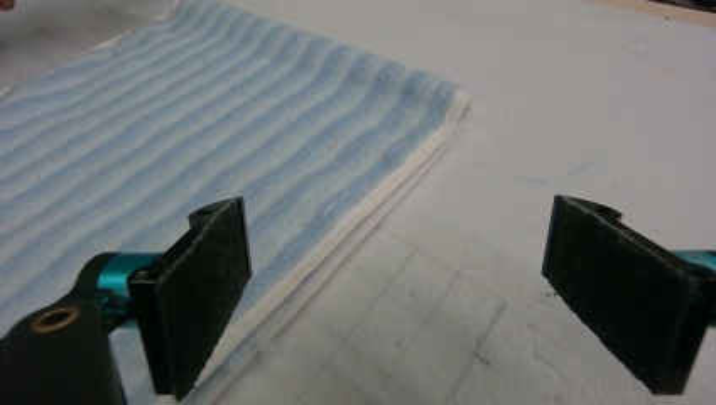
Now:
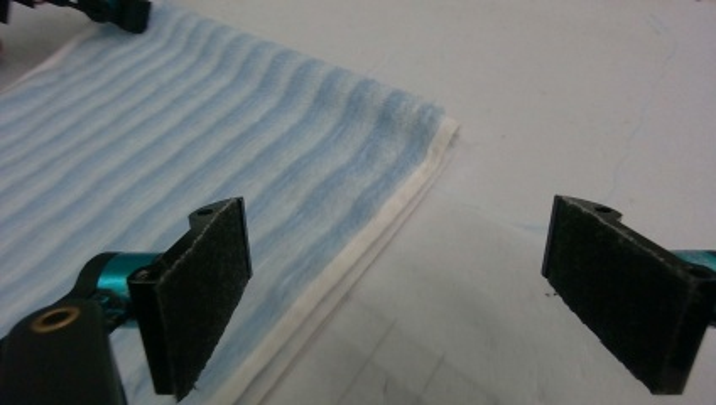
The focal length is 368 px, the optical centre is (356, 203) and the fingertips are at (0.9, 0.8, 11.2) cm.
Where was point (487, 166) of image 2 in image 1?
[494, 132]
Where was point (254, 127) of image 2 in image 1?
[294, 97]
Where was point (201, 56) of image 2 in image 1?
[243, 41]
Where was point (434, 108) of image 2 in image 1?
[451, 84]
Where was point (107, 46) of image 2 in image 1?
[155, 30]
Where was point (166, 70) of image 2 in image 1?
[211, 51]
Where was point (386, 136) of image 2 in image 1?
[409, 107]
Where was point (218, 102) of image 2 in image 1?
[260, 77]
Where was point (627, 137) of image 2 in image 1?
[608, 117]
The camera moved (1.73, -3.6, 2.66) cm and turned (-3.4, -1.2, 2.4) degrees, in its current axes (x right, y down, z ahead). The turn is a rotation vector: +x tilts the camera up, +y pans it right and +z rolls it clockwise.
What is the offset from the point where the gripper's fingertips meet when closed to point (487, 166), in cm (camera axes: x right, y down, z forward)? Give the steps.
Match in image 1: (494, 132)
Lens distortion: small
Corrected for the turn = (494, 132) rotated by (3.4, 1.2, -2.4) degrees = (501, 102)
Disparity in y = 102 - 166 = -64 px
Pixels from centre = 102 - 203 = -101 px
Depth = (focal length × move down - pixels from centre × move ahead) / disparity = (368 × (-3.6) - (-101) × 2.66) / (-64) = (-1324.8 - (-268.66)) / (-64) = -1056.14 / (-64) = 16.5 cm
Right of the camera = (x - centre x) × depth / focal length = (487 - 356) × 16.5 / 368 = 5.9 cm
Down from the camera = (y - centre y) × depth / focal length = (166 - 203) × 16.5 / 368 = -1.7 cm
Offset = (right, down, depth) - fingertips = (5.9, -1.7, 16.5) - (0.9, 0.8, 11.2) = (5.0, -2.5, 5.3) cm
Between the fingers? no
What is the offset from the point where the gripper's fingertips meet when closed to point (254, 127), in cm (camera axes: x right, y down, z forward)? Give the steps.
Match in image 1: (294, 97)
Lens distortion: small
Corrected for the turn = (294, 97) rotated by (3.4, 1.2, -2.4) degrees = (296, 76)
Disparity in y = 76 - 127 = -51 px
Pixels from centre = 76 - 203 = -127 px
Depth = (focal length × move down - pixels from centre × move ahead) / disparity = (368 × (-3.6) - (-127) × 2.66) / (-51) = (-1324.8 - (-337.82)) / (-51) = -986.98 / (-51) = 19.4 cm
Right of the camera = (x - centre x) × depth / focal length = (254 - 356) × 19.4 / 368 = -5.4 cm
Down from the camera = (y - centre y) × depth / focal length = (127 - 203) × 19.4 / 368 = -4.0 cm
Offset = (right, down, depth) - fingertips = (-5.4, -4.0, 19.4) - (0.9, 0.8, 11.2) = (-6.3, -4.8, 8.2) cm
Between the fingers? no
